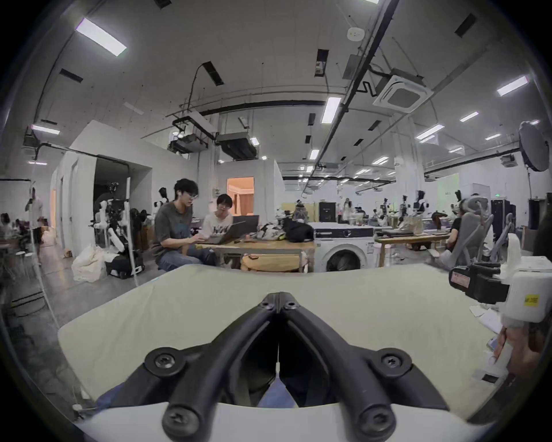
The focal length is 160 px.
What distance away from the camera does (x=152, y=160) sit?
3745mm

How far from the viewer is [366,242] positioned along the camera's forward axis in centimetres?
135.4

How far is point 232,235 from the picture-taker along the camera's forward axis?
4.450 feet

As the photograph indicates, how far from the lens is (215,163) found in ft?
19.769

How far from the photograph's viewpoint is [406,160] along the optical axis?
4859 millimetres

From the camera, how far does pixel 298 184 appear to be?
27.313 ft

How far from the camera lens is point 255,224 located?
1.624m

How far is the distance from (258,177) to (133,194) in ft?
14.968

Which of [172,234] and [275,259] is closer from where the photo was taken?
[172,234]

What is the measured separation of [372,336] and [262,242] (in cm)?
105.6

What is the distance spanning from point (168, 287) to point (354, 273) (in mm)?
1181

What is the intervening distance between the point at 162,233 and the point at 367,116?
26.077ft

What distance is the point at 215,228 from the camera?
1957mm

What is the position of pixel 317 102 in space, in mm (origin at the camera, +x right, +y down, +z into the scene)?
(988, -2850, 3170)

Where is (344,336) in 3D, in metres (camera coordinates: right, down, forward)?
(0.233, 0.390, 0.436)

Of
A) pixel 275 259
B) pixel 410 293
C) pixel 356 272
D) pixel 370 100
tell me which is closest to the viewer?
pixel 410 293

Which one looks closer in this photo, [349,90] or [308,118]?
[349,90]

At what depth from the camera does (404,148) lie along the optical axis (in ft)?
15.876

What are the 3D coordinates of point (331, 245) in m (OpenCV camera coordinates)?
(0.483, 0.209, 1.383)

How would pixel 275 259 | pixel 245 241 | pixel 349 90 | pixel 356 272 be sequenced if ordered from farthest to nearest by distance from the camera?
pixel 349 90 → pixel 275 259 → pixel 245 241 → pixel 356 272

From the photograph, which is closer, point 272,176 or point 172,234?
point 172,234

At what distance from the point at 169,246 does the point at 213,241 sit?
446 mm

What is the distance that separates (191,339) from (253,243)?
0.953 metres
